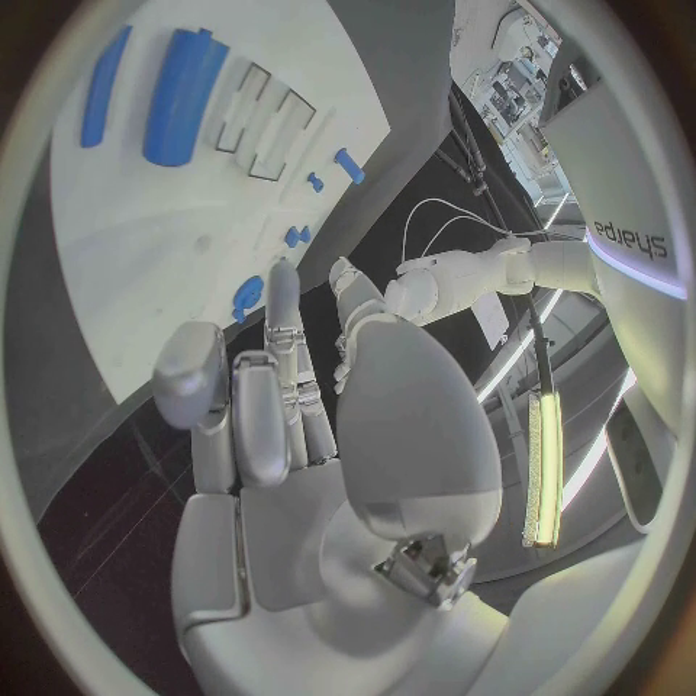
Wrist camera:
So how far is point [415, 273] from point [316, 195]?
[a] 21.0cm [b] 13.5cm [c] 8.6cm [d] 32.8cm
[a]
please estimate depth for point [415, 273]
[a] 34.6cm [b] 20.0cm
[a]
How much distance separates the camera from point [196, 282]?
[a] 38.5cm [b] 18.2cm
[b]
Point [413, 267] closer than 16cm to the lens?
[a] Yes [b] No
[b]
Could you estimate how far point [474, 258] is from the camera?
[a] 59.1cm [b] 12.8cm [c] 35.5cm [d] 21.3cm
[c]
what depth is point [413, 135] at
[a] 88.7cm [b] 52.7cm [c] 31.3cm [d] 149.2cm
[c]
